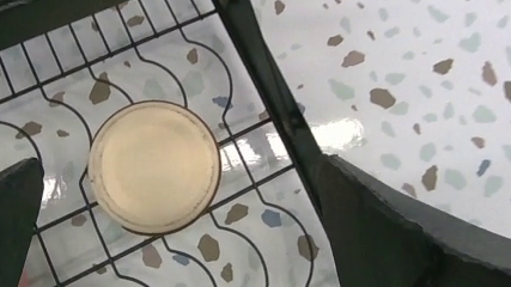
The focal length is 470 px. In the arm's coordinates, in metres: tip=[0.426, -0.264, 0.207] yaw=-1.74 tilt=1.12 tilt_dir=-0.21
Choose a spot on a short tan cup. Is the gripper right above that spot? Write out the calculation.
Short tan cup: at (154, 166)
Going straight down, the gripper lands at: (174, 184)
Offset right in the image ≈ -0.011 m
Offset up in the image ≈ 0.008 m
Image right, in the arm's axes = (cos(yaw), sin(yaw)) = (cos(-1.74), sin(-1.74)) = (-0.168, -0.986)
Image up, in the arm's axes = (-sin(yaw), cos(yaw)) = (0.986, -0.168)
Move = offset right × image right + offset up × image up = -0.011 × (-0.168, -0.986) + 0.008 × (0.986, -0.168) = (0.010, 0.010) m
Target = tip + move = (0.426, -0.264) + (0.010, 0.010) = (0.436, -0.254) m
Distance to move = √(0.010² + 0.010²) = 0.014 m
Lined up (within 0.02 m)? 0.014 < 0.02, so yes
